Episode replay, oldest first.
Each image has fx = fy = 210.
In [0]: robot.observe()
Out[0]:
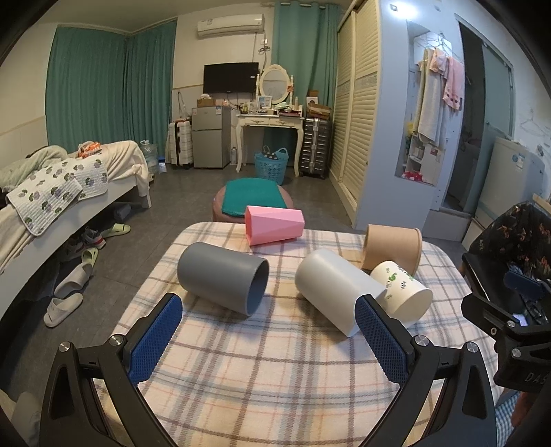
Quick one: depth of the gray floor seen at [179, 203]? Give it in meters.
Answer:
1.70 m
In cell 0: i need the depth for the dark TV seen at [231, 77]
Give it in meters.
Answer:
2.15 m
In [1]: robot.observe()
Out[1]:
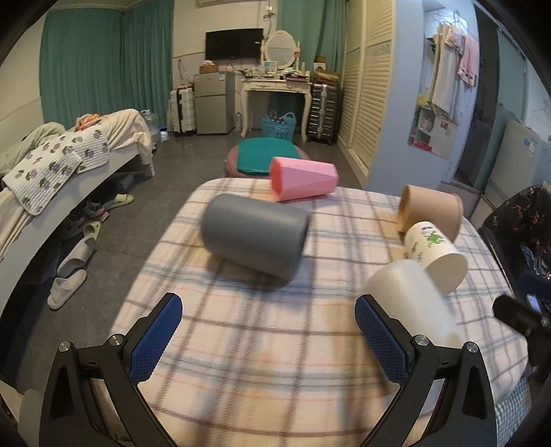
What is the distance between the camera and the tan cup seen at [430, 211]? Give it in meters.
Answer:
0.22 m
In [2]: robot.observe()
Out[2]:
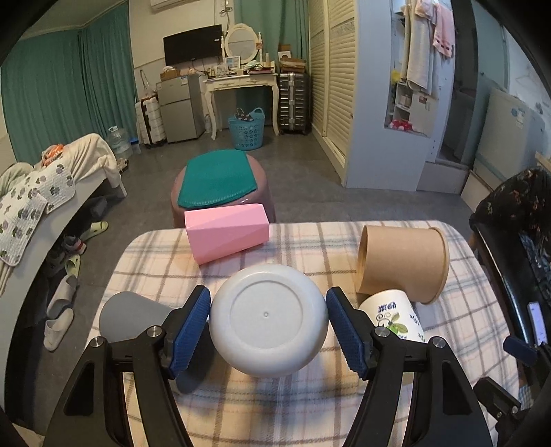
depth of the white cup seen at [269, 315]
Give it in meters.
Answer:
0.10 m
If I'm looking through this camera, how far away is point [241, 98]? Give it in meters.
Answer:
2.06 m
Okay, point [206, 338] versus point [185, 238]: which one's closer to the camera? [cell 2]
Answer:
point [206, 338]
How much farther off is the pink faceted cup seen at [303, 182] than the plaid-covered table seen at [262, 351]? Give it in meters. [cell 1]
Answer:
0.14 m
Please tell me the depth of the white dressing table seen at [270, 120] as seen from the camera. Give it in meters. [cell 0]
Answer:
2.10 m
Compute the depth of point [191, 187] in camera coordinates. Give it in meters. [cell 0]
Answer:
2.03 m
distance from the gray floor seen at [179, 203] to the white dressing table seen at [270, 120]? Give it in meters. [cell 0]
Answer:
1.33 m
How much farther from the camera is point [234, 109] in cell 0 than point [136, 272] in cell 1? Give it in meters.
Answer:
1.58 m
